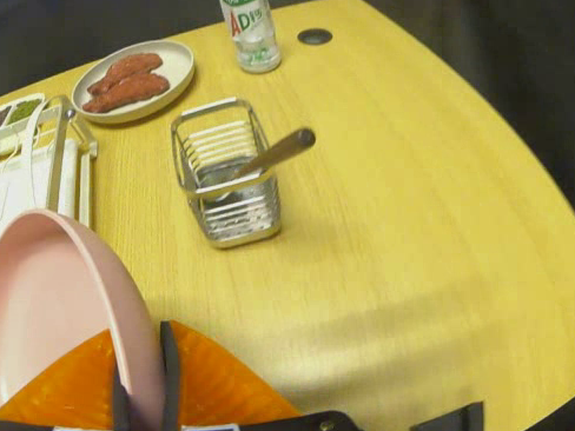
- From the camera, how far is the small bottle at 246,12?
- 41.2 cm.
- what is distance of pixel 354,177 to the camera
- 37.1 cm.
- How far away does pixel 105,34 sit from the point where this was shot?
- 59.6 cm.
- hey which is further back, pixel 6,340 or pixel 233,335
- Pixel 233,335.
- Please tell me the depth of pixel 84,164 as seen from the camera.
- 41.4 cm.
- How far is pixel 374,236 from me, looking through this camera?
- 32.8 cm.
- Checking: how far is pixel 200,419 from my camera right now?
- 8.4 cm.
- Report the point-to-point distance between pixel 200,419 and the small bottle at 246,12.
- 47.4 cm.
